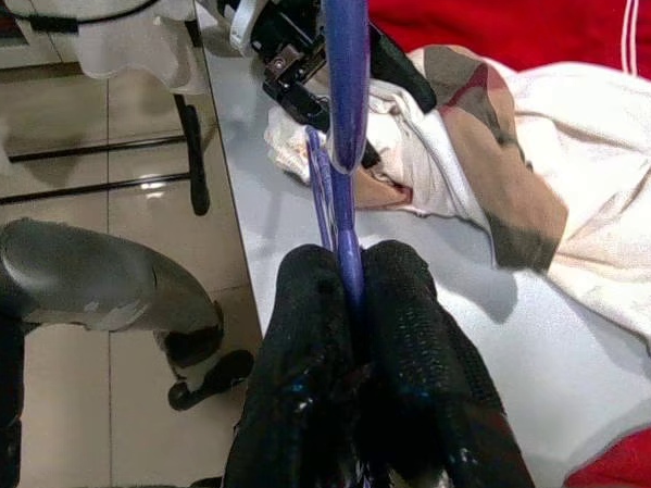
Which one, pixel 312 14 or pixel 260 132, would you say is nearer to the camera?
pixel 312 14

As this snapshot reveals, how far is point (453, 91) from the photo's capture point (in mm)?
269

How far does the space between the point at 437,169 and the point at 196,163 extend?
3.192 ft

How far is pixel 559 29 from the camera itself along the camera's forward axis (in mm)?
345

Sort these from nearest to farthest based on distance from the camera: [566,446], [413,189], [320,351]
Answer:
[320,351] < [566,446] < [413,189]

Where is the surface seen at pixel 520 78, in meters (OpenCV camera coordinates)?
(0.137, -0.116, 0.307)

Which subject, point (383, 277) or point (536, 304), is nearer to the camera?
point (383, 277)

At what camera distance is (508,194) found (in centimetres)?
24.3

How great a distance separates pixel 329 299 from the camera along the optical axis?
7.1 centimetres

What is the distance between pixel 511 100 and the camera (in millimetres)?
274

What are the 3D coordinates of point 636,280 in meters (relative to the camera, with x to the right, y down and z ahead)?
(0.189, 0.022, 0.266)

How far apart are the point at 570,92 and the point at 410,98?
0.399 ft

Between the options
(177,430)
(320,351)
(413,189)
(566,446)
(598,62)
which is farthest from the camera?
(177,430)

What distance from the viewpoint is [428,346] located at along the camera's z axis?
61mm

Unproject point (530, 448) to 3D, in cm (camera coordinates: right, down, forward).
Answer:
(10.4, 10.4, 22.4)

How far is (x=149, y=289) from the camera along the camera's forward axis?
18.97 inches

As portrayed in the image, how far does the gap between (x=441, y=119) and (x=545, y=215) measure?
0.083 m

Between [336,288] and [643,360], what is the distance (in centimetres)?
26.6

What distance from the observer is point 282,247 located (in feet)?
0.907

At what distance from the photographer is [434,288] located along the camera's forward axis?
0.266 ft

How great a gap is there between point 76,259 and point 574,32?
468mm

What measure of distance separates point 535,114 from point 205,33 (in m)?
0.282

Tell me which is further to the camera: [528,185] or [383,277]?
[528,185]
